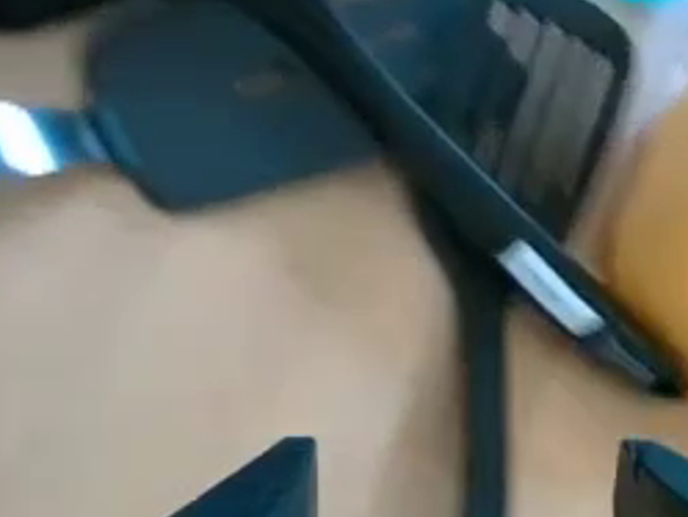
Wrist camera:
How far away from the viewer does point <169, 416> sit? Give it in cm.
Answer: 26.0 cm
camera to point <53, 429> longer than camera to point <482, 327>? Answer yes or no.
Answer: No
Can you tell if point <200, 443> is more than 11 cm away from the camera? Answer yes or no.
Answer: Yes
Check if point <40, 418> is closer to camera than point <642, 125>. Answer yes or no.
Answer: Yes
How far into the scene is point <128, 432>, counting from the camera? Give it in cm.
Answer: 25.4 cm
